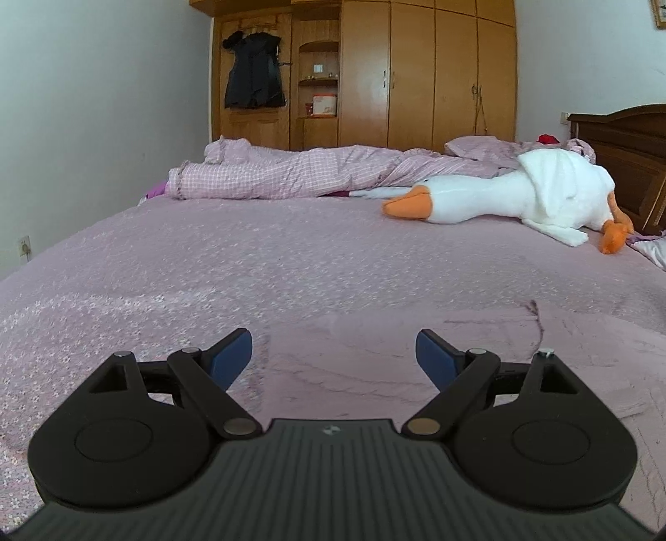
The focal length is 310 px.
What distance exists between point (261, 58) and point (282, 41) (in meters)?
0.347

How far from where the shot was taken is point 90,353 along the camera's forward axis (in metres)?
0.271

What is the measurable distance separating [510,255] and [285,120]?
3138mm

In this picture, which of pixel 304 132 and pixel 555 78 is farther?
pixel 304 132

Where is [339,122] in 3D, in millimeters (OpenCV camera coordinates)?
(43, -1228, 2571)

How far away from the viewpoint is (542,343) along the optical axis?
1.016ft

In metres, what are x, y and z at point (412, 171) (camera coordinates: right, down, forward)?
(0.253, -0.292, 0.955)

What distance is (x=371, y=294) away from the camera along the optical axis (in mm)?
430

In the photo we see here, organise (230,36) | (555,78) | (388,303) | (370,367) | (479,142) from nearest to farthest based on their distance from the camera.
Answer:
(370,367)
(388,303)
(479,142)
(555,78)
(230,36)

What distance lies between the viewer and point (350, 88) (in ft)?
7.918

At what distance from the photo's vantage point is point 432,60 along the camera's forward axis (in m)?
2.202

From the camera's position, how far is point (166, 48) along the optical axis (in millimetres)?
2098

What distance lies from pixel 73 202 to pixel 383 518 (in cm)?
233.8

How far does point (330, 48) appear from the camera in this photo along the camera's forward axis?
266.0 centimetres

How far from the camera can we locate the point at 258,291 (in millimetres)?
427

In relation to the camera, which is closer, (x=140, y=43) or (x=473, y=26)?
(x=140, y=43)

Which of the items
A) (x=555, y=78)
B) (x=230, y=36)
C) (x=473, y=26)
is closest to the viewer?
(x=555, y=78)

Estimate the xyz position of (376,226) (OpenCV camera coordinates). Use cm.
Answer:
(9.5, -8.1, 70.3)

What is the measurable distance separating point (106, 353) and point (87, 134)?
84.31 inches

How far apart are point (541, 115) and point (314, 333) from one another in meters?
2.623

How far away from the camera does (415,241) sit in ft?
2.029

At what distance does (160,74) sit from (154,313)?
2.867m

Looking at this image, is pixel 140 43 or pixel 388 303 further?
pixel 140 43
